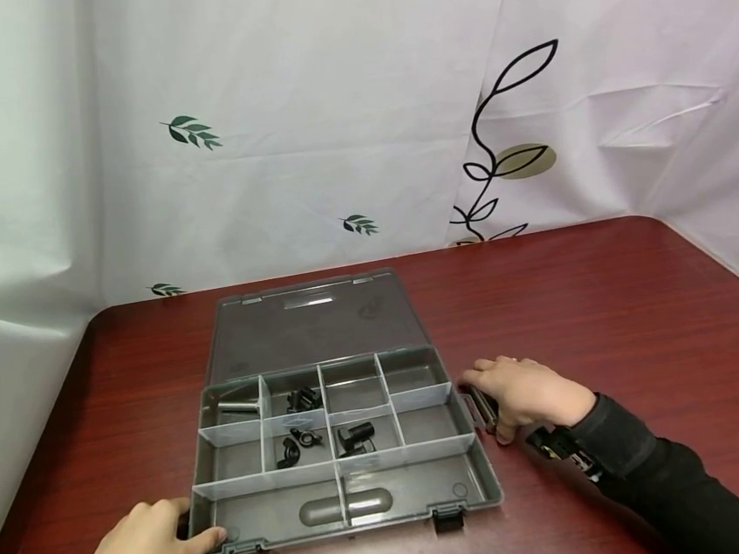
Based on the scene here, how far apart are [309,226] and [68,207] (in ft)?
1.044

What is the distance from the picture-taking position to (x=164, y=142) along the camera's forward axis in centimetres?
47.1

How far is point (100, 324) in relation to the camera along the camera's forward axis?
64.1cm

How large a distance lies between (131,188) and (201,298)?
0.253 m

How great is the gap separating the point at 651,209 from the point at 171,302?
848 mm

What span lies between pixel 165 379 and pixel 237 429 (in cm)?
16.9

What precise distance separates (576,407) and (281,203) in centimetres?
44.8

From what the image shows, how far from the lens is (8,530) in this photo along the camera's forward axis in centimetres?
40.5

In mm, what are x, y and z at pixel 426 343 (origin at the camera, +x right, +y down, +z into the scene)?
(74, 97, 536)

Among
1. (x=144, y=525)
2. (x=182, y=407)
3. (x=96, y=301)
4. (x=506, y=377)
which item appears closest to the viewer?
(x=144, y=525)

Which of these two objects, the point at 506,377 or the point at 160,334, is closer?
the point at 506,377

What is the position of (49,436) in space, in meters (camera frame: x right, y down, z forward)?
(-0.415, 0.230, 0.480)

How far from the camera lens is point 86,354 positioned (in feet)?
1.937

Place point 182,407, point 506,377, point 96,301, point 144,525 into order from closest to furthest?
point 144,525 → point 506,377 → point 182,407 → point 96,301

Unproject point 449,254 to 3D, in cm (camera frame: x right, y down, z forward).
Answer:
(14.1, -4.4, 73.9)

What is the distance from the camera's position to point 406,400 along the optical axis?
48.8cm

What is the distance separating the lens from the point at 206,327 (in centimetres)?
65.1

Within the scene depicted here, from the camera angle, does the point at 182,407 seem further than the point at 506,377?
Yes

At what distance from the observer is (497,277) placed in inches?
26.92

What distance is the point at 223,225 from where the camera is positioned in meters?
0.587

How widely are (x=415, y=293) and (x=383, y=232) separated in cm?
12.3

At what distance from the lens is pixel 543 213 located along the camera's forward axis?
706 millimetres

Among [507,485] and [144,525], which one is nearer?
[144,525]
